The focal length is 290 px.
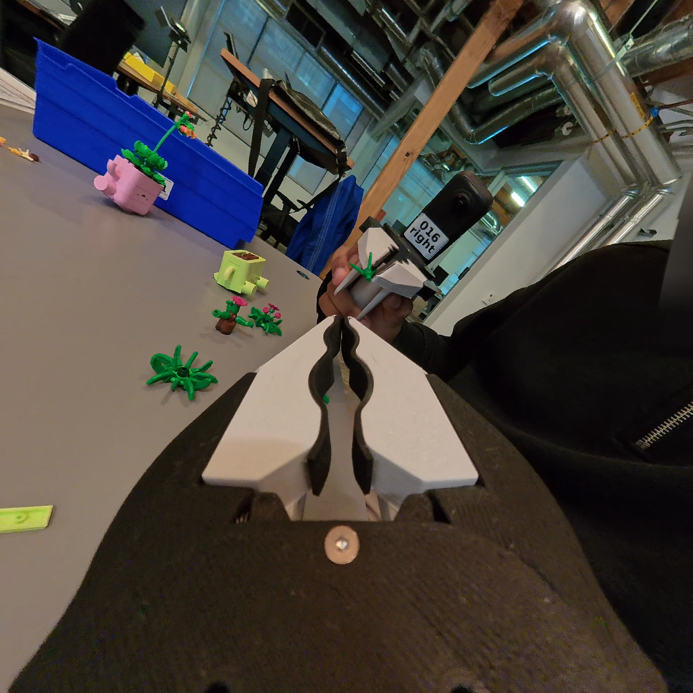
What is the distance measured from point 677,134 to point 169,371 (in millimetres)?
3989

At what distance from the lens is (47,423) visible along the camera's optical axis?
0.14 m

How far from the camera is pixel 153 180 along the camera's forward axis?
1.181 ft

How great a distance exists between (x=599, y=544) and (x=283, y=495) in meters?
0.25

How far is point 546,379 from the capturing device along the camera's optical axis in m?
0.29

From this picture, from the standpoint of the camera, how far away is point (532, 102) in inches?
107.88

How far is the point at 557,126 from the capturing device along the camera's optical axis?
2932mm

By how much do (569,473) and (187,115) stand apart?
0.55 meters

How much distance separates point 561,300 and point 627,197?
3.33 m

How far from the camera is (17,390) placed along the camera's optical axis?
140 millimetres

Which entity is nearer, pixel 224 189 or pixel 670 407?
pixel 670 407

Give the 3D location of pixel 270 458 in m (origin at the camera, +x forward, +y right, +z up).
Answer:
(0.069, -0.018, -0.026)

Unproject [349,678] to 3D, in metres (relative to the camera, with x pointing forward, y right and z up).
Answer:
(0.037, 0.000, -0.043)

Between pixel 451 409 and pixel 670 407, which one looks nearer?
pixel 451 409

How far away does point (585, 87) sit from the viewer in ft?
6.89

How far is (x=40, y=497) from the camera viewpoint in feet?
0.38

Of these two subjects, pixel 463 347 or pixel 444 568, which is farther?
pixel 463 347

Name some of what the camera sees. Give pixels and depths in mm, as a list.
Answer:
- grey table (74,281): 219 mm
